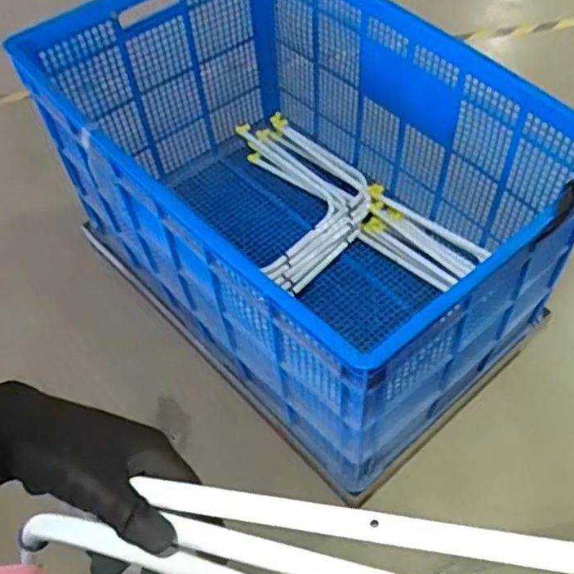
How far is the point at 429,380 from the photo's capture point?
3.811 ft

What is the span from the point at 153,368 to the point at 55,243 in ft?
1.622

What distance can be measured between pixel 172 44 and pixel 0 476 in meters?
1.470

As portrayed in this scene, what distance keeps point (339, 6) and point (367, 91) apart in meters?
0.209

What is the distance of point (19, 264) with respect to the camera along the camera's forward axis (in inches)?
83.09

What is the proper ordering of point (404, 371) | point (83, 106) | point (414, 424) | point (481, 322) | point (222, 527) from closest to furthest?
point (222, 527), point (404, 371), point (481, 322), point (414, 424), point (83, 106)

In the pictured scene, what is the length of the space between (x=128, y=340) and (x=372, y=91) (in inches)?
42.89

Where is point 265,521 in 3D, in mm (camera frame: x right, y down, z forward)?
(-12, 137, 363)

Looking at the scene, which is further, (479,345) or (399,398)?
(479,345)

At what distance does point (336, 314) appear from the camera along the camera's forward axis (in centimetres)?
163.4

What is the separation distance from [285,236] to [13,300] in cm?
94.5

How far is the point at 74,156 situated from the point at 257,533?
52.79 inches

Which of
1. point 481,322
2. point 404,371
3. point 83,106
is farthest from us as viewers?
point 83,106

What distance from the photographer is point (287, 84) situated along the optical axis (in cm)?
185.6

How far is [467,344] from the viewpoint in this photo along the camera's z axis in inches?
47.01

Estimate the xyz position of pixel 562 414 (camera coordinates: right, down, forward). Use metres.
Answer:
(0.796, 0.367, 1.751)

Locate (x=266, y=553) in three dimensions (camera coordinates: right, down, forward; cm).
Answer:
(-1.2, 15.8, 36.5)

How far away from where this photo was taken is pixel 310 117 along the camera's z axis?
1867 millimetres

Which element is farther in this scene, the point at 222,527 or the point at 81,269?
the point at 81,269

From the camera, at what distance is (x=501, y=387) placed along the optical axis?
1.798 metres

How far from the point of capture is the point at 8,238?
208.8cm

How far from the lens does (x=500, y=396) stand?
1.801m

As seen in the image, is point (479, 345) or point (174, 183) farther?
point (174, 183)
